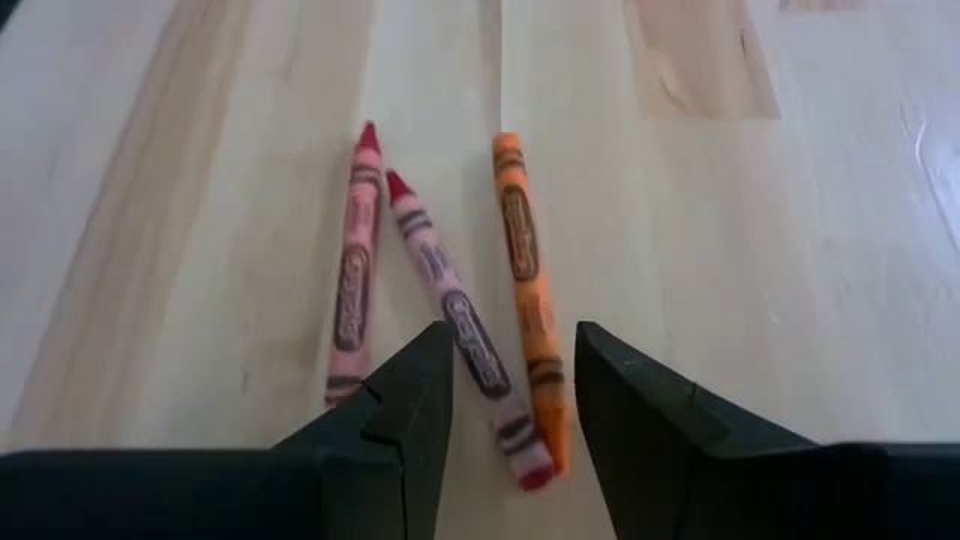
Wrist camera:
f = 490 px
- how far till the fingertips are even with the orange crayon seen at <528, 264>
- 2.3 centimetres.
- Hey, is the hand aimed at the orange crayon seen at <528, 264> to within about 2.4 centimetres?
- Yes.
